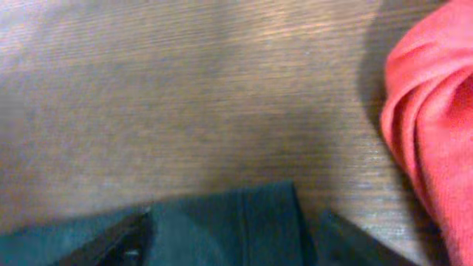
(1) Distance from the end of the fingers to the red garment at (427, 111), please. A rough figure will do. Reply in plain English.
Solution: Measured from the fingertips, the red garment is 0.08 meters away.
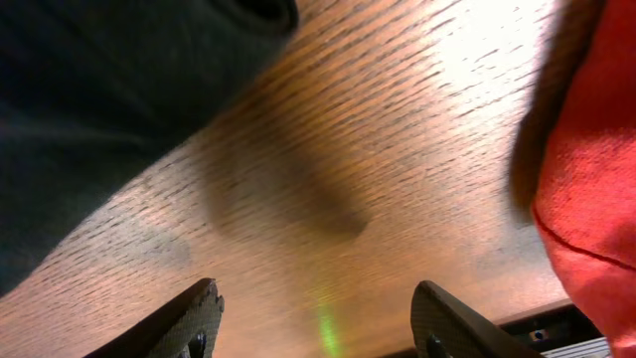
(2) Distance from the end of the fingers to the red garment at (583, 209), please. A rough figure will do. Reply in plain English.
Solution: Measured from the fingertips, the red garment is 0.08 meters away.
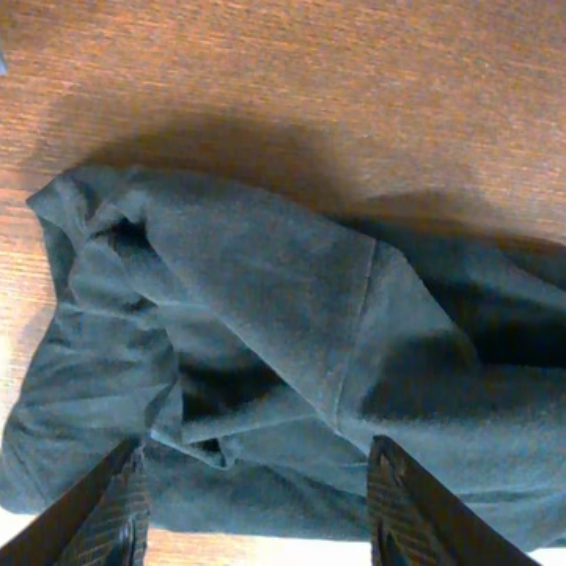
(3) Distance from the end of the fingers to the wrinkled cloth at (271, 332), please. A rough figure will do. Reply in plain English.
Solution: Measured from the fingertips, the wrinkled cloth at (271, 332) is 0.09 meters away.
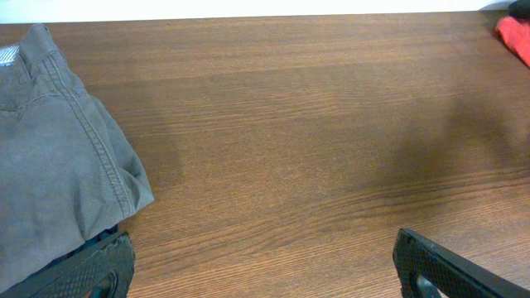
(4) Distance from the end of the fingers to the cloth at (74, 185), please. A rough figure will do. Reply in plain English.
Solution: Measured from the fingertips, the cloth at (74, 185) is 0.21 meters away.
